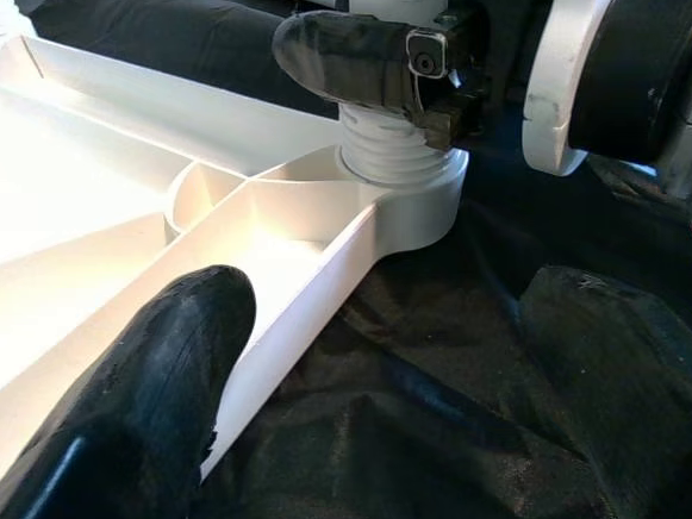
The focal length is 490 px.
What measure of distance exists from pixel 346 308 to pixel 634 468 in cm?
12.2

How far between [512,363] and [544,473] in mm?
34

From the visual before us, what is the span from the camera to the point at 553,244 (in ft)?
0.643

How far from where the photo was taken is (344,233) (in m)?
0.163

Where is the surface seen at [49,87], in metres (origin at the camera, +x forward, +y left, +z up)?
(0.294, 0.184, 0.107)

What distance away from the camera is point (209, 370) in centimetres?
7.7

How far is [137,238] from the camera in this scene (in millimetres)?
184

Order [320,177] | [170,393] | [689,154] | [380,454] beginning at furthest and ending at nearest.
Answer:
[320,177] → [380,454] → [689,154] → [170,393]

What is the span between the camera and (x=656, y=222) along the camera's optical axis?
196 mm

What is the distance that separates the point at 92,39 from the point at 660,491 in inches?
16.19

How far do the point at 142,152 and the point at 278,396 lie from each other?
13.1 centimetres

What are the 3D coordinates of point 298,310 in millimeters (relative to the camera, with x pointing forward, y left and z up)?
(148, 15, -16)

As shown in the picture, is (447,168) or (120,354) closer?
(120,354)

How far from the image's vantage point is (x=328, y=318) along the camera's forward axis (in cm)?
17.3

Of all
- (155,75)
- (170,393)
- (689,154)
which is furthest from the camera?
(155,75)

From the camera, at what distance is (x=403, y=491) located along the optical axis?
139mm

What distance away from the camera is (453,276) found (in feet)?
0.621

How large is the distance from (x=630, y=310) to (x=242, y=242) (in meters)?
0.148

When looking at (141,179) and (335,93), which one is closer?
(335,93)

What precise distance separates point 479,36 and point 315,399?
118 millimetres

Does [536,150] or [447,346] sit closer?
[536,150]

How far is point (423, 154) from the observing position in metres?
0.165

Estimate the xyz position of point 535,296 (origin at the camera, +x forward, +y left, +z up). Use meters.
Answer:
(0.096, -0.038, -0.008)
